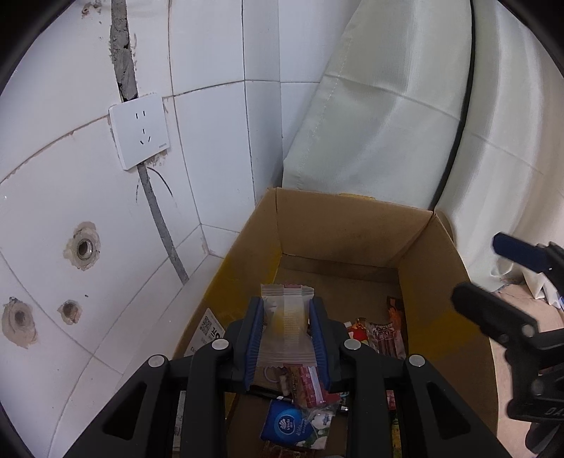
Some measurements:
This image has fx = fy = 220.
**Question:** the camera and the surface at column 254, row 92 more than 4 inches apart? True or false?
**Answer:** true

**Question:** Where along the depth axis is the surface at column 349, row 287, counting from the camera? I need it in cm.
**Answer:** 36.0 centimetres

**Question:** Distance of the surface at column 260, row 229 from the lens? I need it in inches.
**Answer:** 10.6 inches

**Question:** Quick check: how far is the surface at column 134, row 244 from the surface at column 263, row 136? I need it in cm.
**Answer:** 24.6 centimetres

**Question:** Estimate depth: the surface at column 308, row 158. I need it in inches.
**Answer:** 10.6 inches

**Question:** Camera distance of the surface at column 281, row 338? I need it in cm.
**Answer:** 11.4 centimetres

